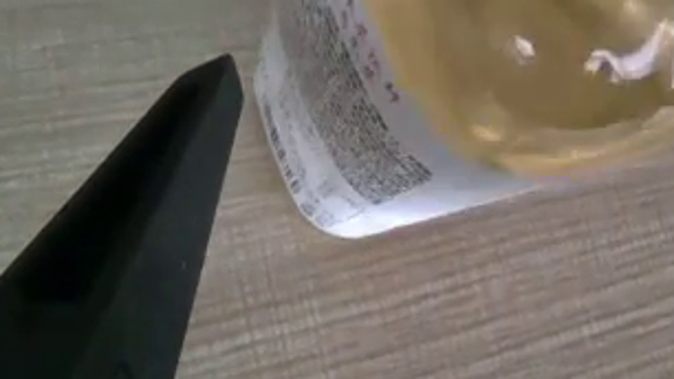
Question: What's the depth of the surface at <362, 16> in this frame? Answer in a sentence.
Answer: The depth of the surface at <362, 16> is 9.2 centimetres.

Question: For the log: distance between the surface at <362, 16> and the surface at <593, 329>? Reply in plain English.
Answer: Straight-line distance, the surface at <362, 16> to the surface at <593, 329>: 16.1 centimetres.

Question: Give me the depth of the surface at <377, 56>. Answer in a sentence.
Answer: Relative to the camera, the surface at <377, 56> sits at a depth of 9.4 centimetres.

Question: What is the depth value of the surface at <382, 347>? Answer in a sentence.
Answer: The camera is separated from the surface at <382, 347> by 20.7 centimetres.

